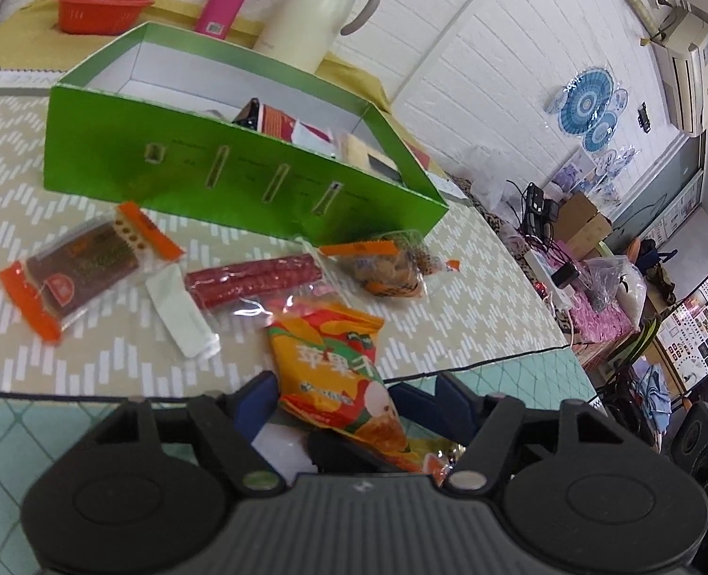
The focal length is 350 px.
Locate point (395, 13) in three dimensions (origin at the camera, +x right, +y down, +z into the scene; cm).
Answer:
(8.4, -59.5, 59.0)

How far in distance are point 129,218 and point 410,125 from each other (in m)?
0.843

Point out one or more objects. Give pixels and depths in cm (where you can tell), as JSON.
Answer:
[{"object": "green box", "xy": [242, 186], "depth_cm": 19.5}, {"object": "red sausage stick pack", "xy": [255, 283], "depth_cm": 17.5}, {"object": "teal checked cloth", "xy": [47, 432]}, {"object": "dark jerky pack", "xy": [83, 269], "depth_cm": 13.2}, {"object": "chevron tablecloth", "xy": [469, 280], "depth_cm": 35.6}, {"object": "orange apple-chip packet", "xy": [333, 361], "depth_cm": 16.9}]

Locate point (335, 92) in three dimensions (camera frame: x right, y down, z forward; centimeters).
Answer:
(-2.2, -21.9, 35.4)

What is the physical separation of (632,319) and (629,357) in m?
0.400

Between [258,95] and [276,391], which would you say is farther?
[258,95]

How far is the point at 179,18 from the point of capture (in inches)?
17.47

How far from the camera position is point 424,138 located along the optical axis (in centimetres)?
90.9

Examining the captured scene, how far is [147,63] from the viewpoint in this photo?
26.0 cm

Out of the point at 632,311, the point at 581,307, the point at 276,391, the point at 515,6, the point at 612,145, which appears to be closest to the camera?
the point at 276,391

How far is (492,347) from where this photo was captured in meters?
0.296

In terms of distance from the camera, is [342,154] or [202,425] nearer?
[202,425]

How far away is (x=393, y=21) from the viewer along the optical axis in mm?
607

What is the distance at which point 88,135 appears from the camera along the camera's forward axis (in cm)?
13.5

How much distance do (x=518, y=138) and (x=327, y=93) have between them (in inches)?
36.47

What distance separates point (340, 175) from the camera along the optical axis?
0.679 ft

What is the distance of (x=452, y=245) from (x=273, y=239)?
237 millimetres

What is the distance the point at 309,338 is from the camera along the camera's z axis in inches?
6.99
